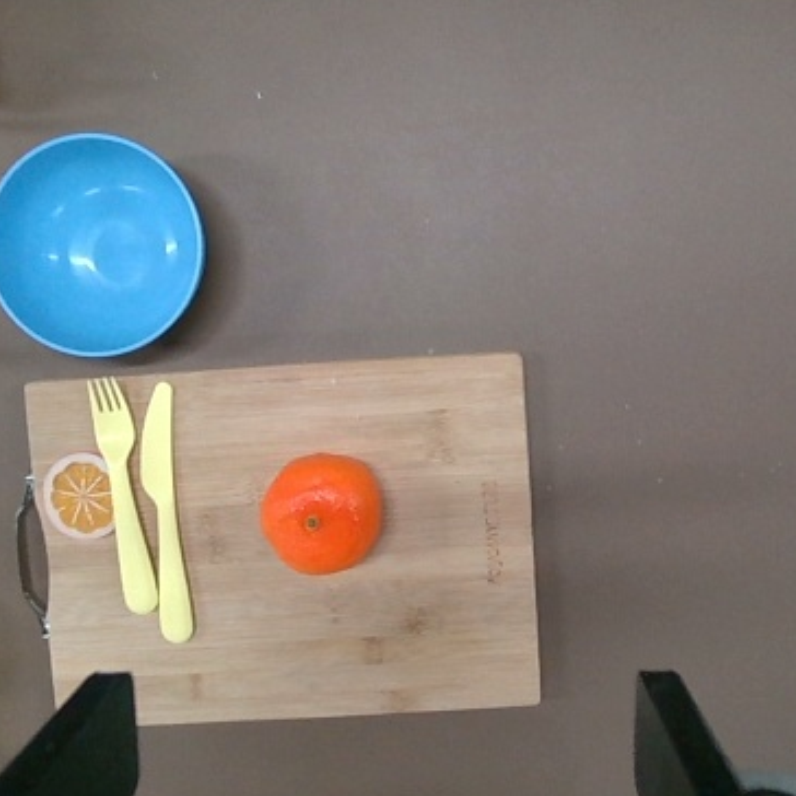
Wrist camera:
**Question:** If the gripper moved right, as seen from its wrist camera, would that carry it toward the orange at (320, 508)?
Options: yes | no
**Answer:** no

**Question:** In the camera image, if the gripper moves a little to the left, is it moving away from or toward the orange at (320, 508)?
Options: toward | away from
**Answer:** toward

